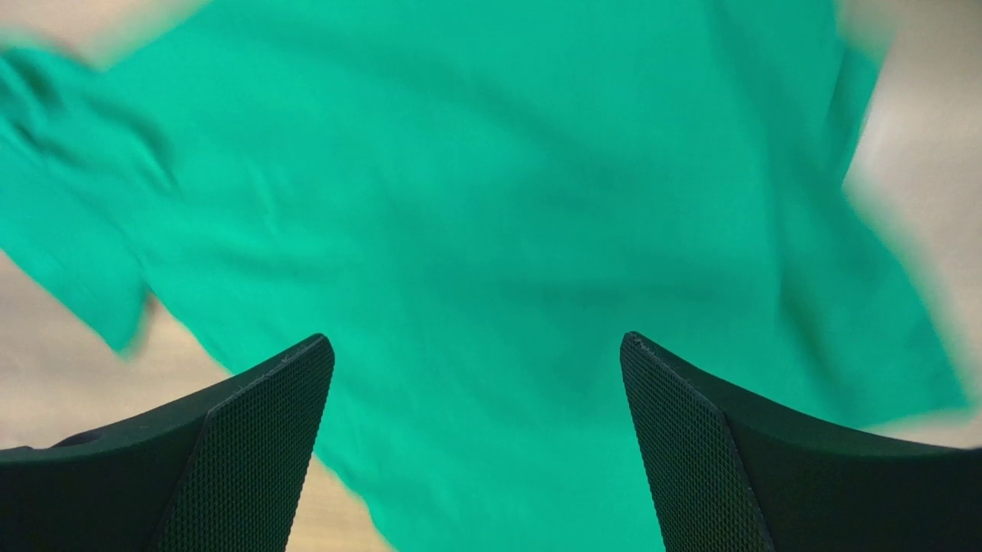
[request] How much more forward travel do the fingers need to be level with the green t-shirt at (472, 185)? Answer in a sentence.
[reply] Along the tool axis, the green t-shirt at (472, 185) sits beyond the tool tip by 12.4 cm.
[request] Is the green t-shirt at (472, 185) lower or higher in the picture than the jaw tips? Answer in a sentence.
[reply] The green t-shirt at (472, 185) is higher in the picture.
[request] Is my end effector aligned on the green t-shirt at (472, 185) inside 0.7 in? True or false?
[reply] False
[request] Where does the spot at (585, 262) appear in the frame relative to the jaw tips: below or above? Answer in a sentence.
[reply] In the frame, the spot at (585, 262) is above the jaw tips.
